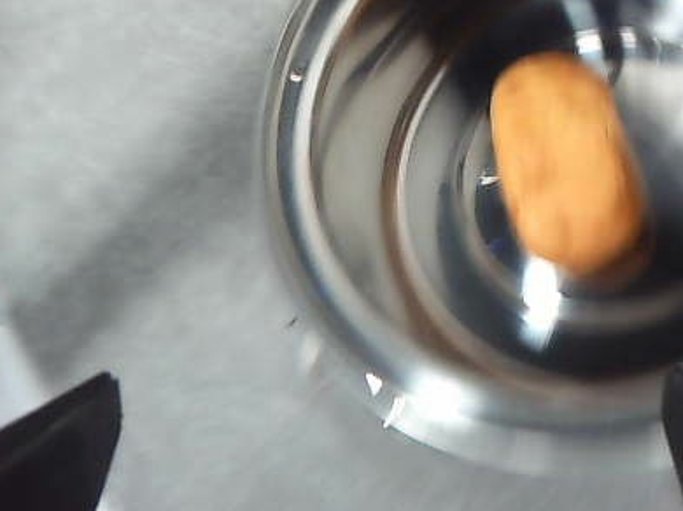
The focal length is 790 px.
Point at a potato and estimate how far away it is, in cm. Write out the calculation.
Position in the image: (568, 160)
Edges: (528, 57), (600, 273)
Apparent size = √((600 − 528)² + (273 − 57)²) = 228 px
Real size ≈ 9.3 cm
Distance from the camera = focal length × real size ÷ apparent size = 790 × 9.3 ÷ 228 = 32.2 cm
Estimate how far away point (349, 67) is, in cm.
33.7
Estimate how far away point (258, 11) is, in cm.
51.9
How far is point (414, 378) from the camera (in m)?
0.26
